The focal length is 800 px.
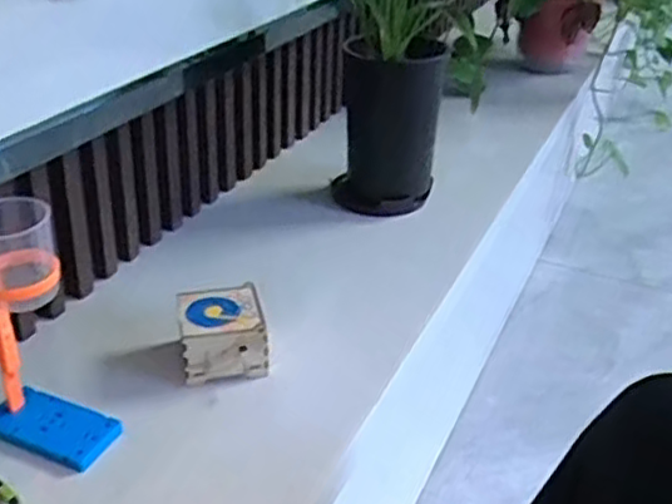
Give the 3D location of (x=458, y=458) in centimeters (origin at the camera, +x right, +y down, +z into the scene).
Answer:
(15.6, 26.3, 103.3)

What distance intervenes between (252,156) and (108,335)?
1.333ft

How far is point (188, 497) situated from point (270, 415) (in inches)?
4.21

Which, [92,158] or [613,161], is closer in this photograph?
[92,158]

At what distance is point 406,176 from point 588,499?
562 mm

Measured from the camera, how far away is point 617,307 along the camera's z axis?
1.360 meters

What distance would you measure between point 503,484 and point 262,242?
43.4 cm

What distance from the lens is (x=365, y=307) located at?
1.147 metres

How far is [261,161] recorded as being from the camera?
1.108 m

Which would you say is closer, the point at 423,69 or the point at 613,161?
the point at 423,69

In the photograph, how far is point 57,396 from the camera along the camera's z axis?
64.7 centimetres

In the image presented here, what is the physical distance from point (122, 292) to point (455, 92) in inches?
28.24

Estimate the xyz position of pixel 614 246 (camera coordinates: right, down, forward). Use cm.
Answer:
(54.1, -1.1, 158.5)

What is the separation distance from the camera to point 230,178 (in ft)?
3.384

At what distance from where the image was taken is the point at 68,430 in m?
0.614

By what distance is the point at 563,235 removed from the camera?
1.633 meters

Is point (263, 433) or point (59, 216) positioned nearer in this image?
point (263, 433)

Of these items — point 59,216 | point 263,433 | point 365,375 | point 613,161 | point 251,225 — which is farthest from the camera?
point 613,161

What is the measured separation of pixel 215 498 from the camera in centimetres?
58.1

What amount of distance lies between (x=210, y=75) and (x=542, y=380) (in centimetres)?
64.8

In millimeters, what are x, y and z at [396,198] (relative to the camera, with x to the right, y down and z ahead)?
(74, -65, 983)

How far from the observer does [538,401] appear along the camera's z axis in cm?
114.4

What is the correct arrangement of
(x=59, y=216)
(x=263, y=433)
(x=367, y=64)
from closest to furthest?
1. (x=263, y=433)
2. (x=59, y=216)
3. (x=367, y=64)
